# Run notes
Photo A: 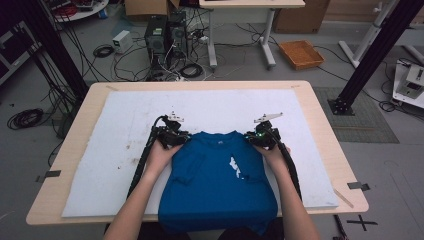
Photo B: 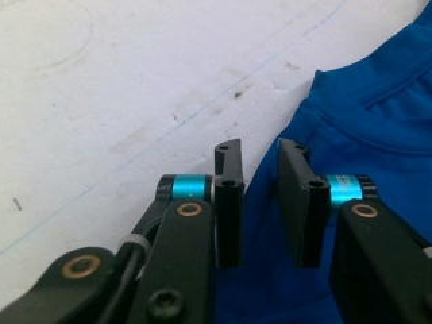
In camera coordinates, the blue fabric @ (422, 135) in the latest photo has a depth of 12 cm.
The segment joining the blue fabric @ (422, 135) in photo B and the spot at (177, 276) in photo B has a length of 12 cm.
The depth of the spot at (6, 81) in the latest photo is 13 cm.
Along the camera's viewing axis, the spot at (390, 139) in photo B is 12 cm out.
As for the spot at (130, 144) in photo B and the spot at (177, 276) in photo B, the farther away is the spot at (130, 144) in photo B.
